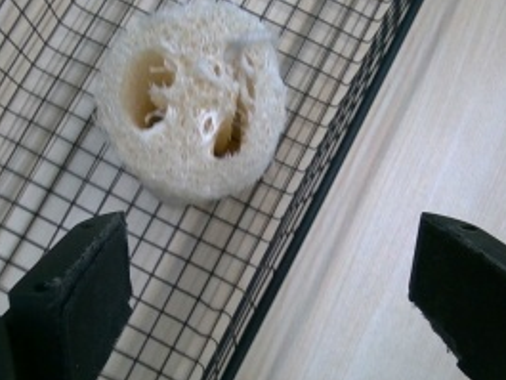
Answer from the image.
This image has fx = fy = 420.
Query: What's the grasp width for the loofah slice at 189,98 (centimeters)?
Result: ~5.8 centimeters
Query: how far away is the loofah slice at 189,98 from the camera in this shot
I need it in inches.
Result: ~5.1 inches
